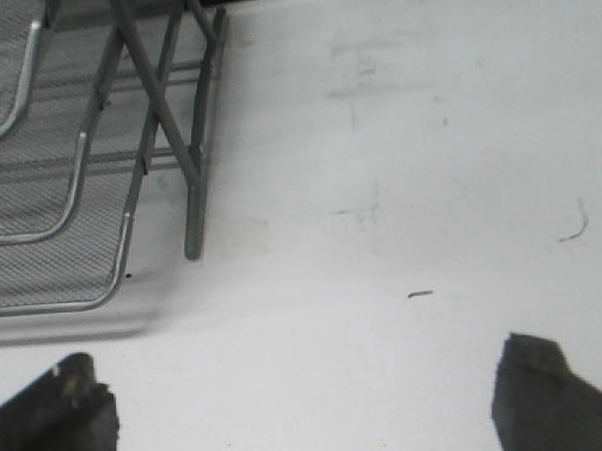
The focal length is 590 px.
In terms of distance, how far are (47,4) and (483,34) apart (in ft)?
1.121

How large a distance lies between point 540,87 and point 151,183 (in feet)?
0.991

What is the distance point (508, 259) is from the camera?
366 mm

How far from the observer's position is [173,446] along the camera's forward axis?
1.104 feet

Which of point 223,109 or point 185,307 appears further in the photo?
point 223,109

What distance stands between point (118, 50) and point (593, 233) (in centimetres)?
30.5

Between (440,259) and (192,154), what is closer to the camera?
(440,259)

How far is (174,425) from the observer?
0.344m

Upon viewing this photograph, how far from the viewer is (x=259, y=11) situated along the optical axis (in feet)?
1.837

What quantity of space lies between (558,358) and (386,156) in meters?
0.334

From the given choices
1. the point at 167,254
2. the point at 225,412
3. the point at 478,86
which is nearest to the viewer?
the point at 225,412

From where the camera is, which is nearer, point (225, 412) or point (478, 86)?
point (225, 412)

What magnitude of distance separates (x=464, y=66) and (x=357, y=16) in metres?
0.115

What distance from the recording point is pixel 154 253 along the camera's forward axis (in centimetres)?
41.9

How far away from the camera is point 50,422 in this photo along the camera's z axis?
8.9 centimetres

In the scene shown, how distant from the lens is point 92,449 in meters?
0.105

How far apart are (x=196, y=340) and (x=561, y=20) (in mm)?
376

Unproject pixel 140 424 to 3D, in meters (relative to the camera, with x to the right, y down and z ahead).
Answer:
(-0.095, 0.118, 0.348)

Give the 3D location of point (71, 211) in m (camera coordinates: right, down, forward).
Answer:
(-0.121, -0.007, 0.309)

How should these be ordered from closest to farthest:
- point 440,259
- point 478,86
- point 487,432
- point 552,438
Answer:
point 552,438
point 487,432
point 440,259
point 478,86

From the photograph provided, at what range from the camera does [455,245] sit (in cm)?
37.8

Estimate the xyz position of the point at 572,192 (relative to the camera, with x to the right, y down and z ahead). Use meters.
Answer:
(0.174, -0.021, 0.384)

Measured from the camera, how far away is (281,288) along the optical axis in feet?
1.260
